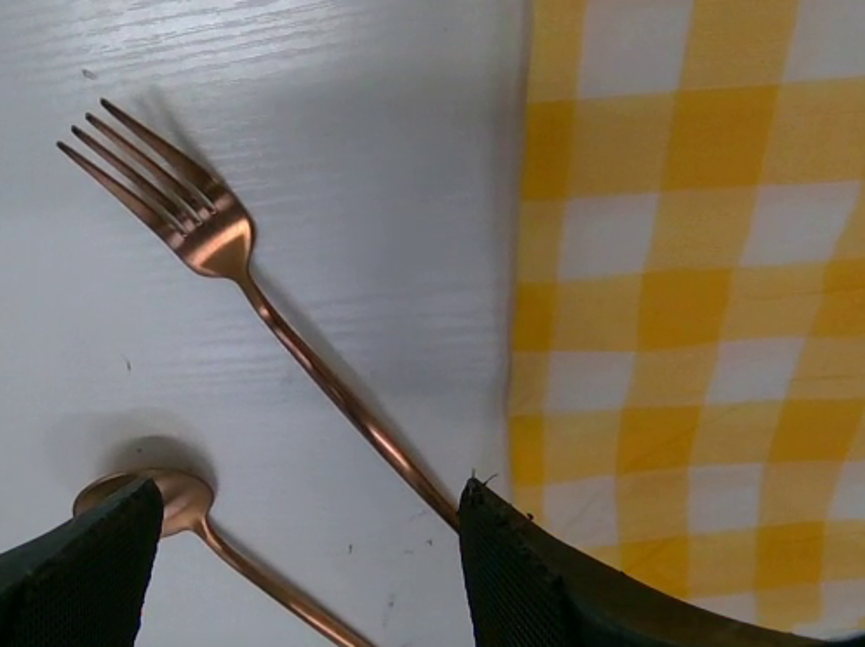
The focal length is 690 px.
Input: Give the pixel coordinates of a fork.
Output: <282, 333>
